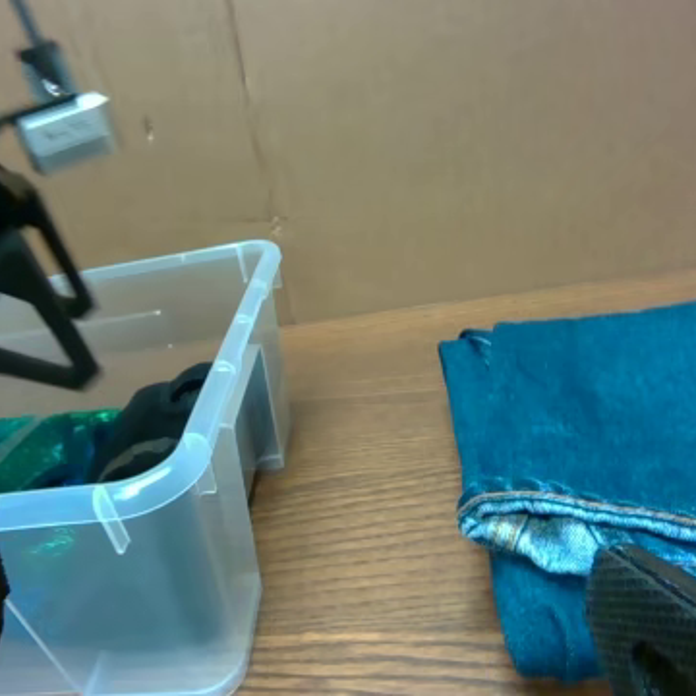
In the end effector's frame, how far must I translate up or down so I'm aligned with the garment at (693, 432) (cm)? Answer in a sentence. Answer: The TCP, moving up or down in gripper coordinates to center on the garment at (693, 432), needs to go 9.7 centimeters down.
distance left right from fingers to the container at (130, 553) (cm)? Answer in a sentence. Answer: The lateral shift required before the jaws line up with the container at (130, 553) is 6.0 centimeters to the left.
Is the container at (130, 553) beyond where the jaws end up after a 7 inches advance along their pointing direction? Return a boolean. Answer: False
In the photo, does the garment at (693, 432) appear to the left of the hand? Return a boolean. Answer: False
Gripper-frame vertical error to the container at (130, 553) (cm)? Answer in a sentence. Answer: The up/down move of the end effector in its own frame that lines it up with the container at (130, 553) is 9.1 centimeters down.
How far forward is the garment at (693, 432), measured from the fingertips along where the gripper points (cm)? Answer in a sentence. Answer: The along-axis distance from the fingertips to the garment at (693, 432) works out to 19.5 centimeters.
